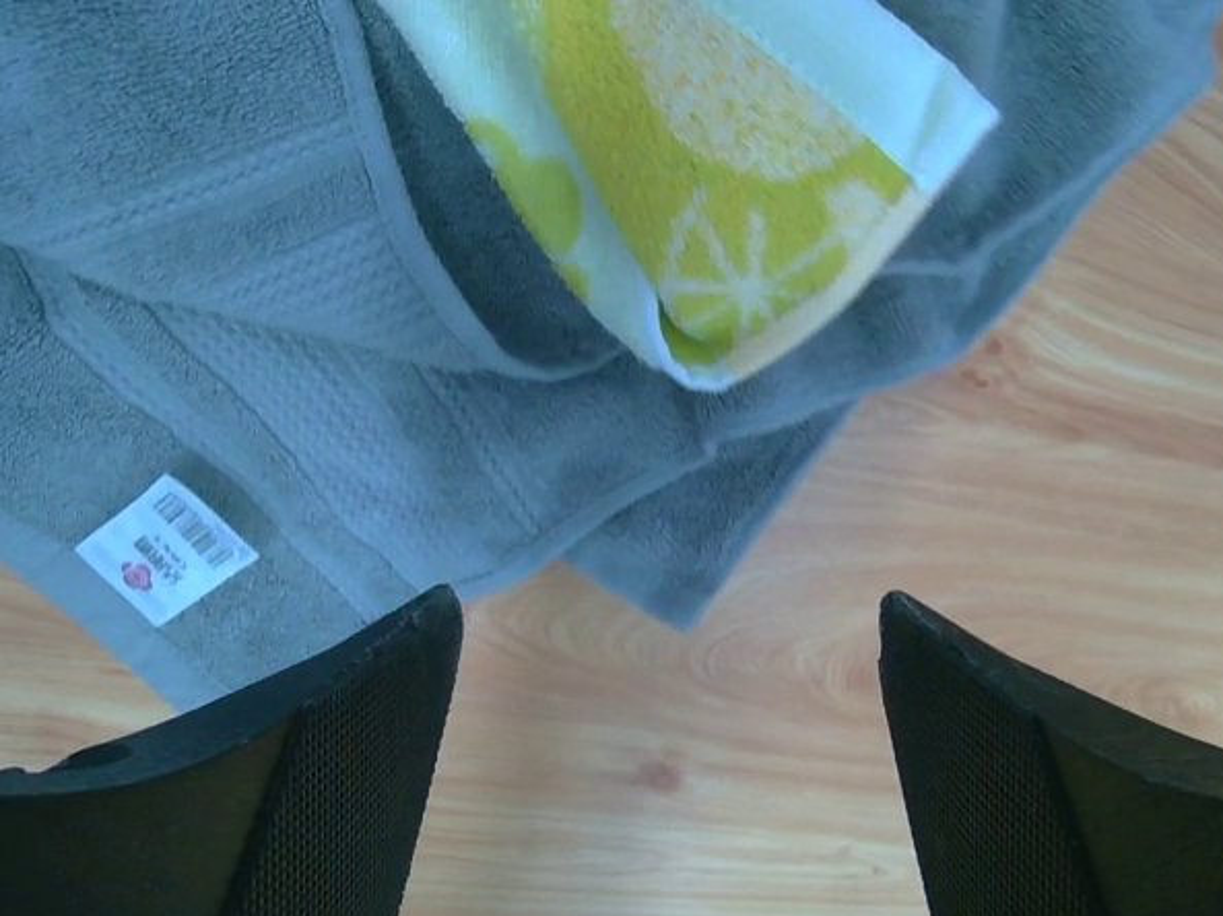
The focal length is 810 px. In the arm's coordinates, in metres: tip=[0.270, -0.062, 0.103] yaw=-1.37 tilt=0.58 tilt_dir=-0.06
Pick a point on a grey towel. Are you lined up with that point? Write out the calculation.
Grey towel: at (277, 293)
Where the gripper would land: (625, 495)
Offset right in the image ≈ -0.077 m
Offset up in the image ≈ 0.054 m
Image right, in the arm's axes = (cos(yaw), sin(yaw)) = (cos(-1.37), sin(-1.37)) = (0.199, -0.980)
Image up, in the arm's axes = (-sin(yaw), cos(yaw)) = (0.980, 0.199)
Move = offset right × image right + offset up × image up = -0.077 × (0.199, -0.980) + 0.054 × (0.980, 0.199) = (0.038, 0.086) m
New position = tip + move = (0.270, -0.062) + (0.038, 0.086) = (0.308, 0.024) m
Length of the move = √(0.038² + 0.086²) = 0.094 m
Lined up (within 0.02 m)? 0.094 ≥ 0.02, so no
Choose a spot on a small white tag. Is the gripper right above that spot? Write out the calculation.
Small white tag: at (168, 551)
Where the gripper would land: (625, 495)
Offset right in the image ≈ -0.122 m
Offset up in the image ≈ -0.014 m
Image right, in the arm's axes = (cos(yaw), sin(yaw)) = (cos(-1.37), sin(-1.37)) = (0.199, -0.980)
Image up, in the arm's axes = (-sin(yaw), cos(yaw)) = (0.980, 0.199)
Move = offset right × image right + offset up × image up = -0.122 × (0.199, -0.980) + (-0.014) × (0.980, 0.199) = (-0.038, 0.117) m
New position = tip + move = (0.270, -0.062) + (-0.038, 0.117) = (0.232, 0.055) m
Length of the move = √((-0.038)² + 0.117²) = 0.123 m
Lined up (within 0.02 m)? 0.123 ≥ 0.02, so no
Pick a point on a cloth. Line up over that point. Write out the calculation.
Cloth: at (722, 153)
Where the gripper would land: (625, 495)
Offset right in the image ≈ 0.012 m
Offset up in the image ≈ 0.080 m
Image right, in the arm's axes = (cos(yaw), sin(yaw)) = (cos(-1.37), sin(-1.37)) = (0.199, -0.980)
Image up, in the arm's axes = (-sin(yaw), cos(yaw)) = (0.980, 0.199)
Move = offset right × image right + offset up × image up = 0.012 × (0.199, -0.980) + 0.080 × (0.980, 0.199) = (0.081, 0.004) m
New position = tip + move = (0.270, -0.062) + (0.081, 0.004) = (0.351, -0.058) m
Length of the move = √(0.081² + 0.004²) = 0.081 m
Lined up before the move (within 0.02 m)? 0.081 ≥ 0.02, so no
